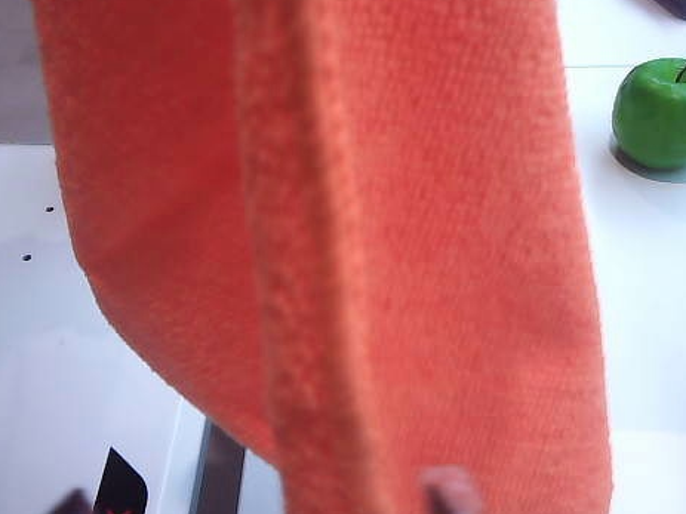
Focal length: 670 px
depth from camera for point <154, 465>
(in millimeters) 364 millimeters
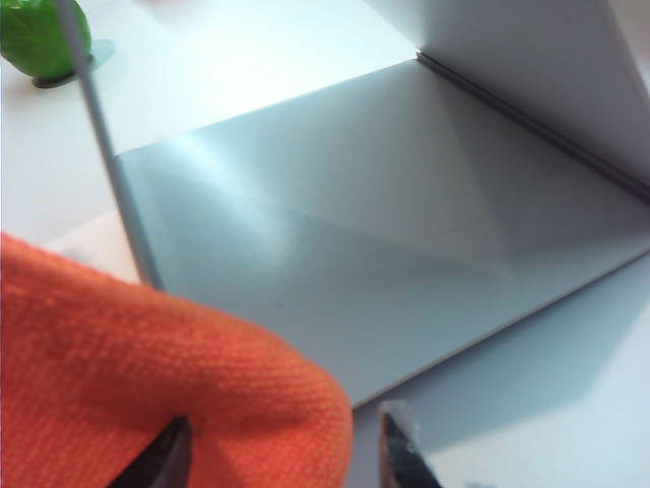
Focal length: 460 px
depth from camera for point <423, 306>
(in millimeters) 178 millimeters
